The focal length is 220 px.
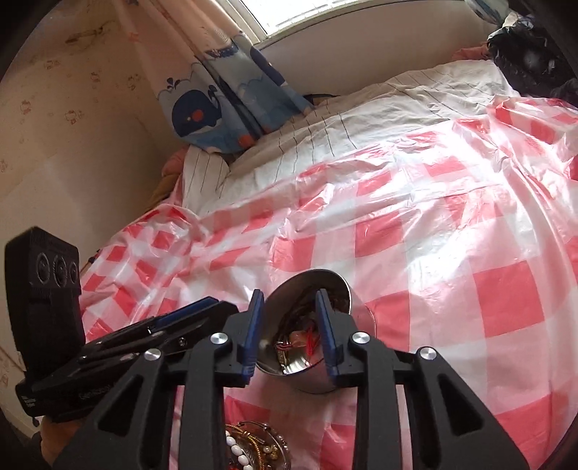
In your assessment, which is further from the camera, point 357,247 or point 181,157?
point 181,157

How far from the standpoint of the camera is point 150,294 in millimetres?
427

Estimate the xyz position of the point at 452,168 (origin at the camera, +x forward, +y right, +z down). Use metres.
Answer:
(0.228, 0.216, -0.098)

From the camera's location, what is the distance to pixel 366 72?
0.688 meters

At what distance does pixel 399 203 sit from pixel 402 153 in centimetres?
14.2

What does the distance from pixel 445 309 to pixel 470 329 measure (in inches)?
1.08

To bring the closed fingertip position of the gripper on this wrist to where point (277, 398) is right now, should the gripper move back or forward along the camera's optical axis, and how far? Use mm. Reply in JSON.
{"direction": "forward", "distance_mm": 30}

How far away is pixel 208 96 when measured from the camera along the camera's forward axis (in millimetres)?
728

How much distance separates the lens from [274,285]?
26.1cm

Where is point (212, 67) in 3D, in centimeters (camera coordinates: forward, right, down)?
(62.9, -30.6, -68.4)

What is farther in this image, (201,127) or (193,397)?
(201,127)

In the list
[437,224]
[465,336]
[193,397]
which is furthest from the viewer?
[437,224]

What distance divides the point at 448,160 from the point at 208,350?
35.0cm

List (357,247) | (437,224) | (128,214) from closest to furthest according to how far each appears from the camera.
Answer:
(437,224), (357,247), (128,214)

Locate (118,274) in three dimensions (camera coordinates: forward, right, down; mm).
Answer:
(387, -392, 75)

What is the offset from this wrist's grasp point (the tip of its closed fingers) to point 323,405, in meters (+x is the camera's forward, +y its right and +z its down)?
(0.007, 0.024, 0.090)

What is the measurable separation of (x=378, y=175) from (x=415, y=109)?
336 millimetres

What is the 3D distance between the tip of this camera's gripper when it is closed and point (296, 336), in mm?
81

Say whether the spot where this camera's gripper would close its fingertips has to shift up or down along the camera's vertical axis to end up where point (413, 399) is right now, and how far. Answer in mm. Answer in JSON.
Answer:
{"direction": "down", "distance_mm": 20}

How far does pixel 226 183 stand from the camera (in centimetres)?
74.4

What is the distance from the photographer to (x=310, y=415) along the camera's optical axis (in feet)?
0.436

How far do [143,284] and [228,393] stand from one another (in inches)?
15.38

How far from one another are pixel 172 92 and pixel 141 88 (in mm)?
408

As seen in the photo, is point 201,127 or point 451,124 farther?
point 201,127

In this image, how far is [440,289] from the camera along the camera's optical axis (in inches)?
5.66

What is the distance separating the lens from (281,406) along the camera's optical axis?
0.152 m

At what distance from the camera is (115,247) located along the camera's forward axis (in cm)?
45.0
